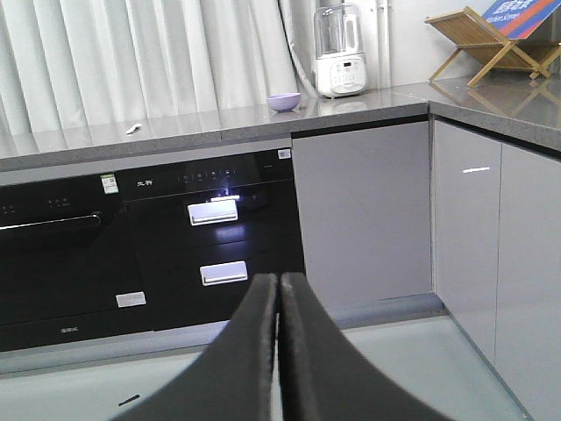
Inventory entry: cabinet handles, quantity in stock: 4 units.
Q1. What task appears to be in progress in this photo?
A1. No specific task is evident from this single view.

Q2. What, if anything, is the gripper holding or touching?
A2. The gripper does not appear to be holding or touching anything.

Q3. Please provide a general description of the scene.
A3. The scene shows a kitchen-like area with a grey countertop above black and light grey cabinet fronts. A white appliance with a clear upper part, a purple bowl and a slanted wooden rack are on the counter, and pale vertical folds resembling a curtain are behind it. A dark, slender gripper extends into the foreground above a pale floor.

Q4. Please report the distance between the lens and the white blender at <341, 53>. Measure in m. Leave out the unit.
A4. 1.82

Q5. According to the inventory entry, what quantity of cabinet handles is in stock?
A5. The entry lists 4 units in stock.

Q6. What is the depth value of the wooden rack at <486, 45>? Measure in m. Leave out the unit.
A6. 1.62

